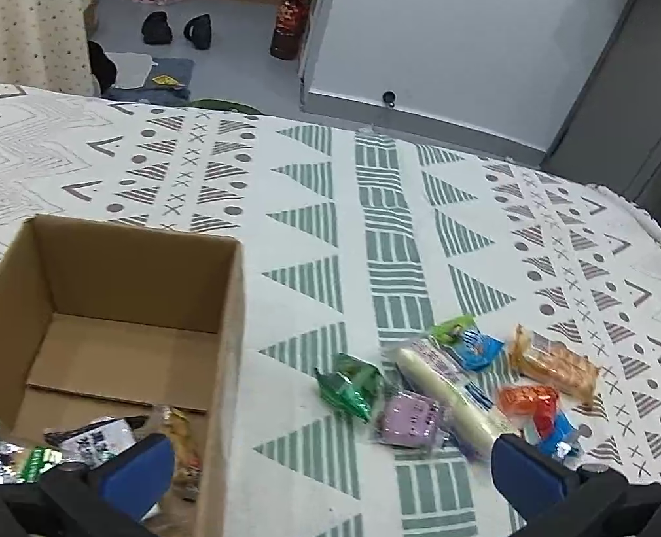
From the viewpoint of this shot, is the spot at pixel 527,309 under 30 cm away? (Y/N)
N.
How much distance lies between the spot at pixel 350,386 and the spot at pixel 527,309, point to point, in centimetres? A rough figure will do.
23
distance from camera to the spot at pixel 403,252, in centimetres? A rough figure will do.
48
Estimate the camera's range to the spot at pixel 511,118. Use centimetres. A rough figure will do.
158
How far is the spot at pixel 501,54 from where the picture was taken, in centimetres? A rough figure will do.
141
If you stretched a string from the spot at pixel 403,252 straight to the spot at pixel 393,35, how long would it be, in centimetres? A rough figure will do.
115
